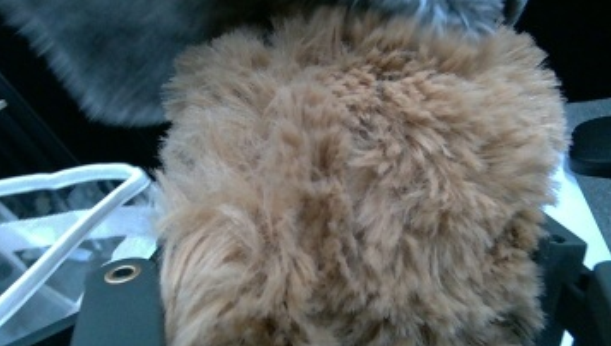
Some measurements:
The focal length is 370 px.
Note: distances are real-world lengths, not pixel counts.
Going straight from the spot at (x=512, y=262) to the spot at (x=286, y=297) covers 45 millimetres.
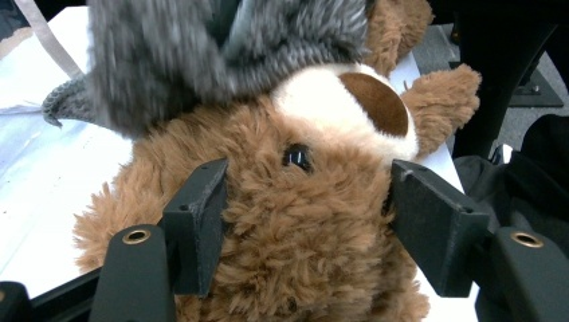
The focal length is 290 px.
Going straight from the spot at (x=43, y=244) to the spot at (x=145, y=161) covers 165 millimetres.
